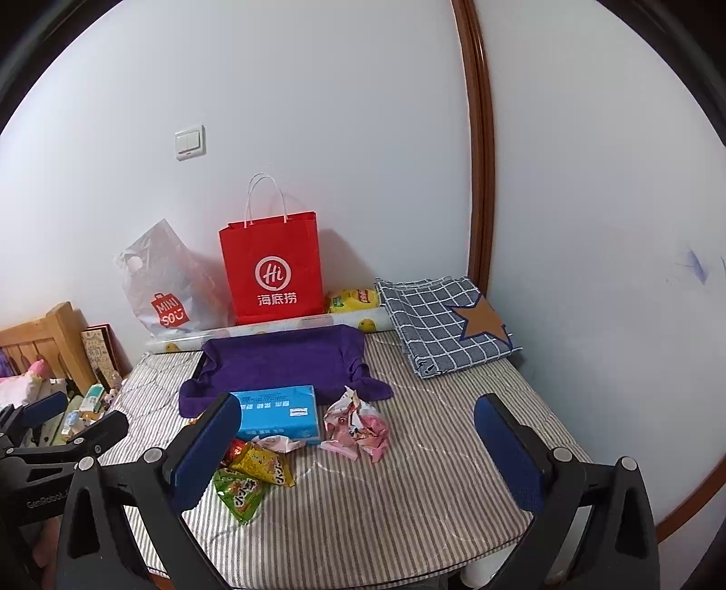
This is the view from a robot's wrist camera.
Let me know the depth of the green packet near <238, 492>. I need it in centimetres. roughly 28.4 cm
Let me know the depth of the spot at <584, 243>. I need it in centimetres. roughly 40.0 cm
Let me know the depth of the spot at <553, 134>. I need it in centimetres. roughly 39.1 cm
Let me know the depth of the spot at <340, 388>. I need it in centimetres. roughly 45.8 cm
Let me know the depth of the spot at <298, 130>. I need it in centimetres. roughly 58.7 cm
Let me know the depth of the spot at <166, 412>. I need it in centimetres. roughly 42.9 cm
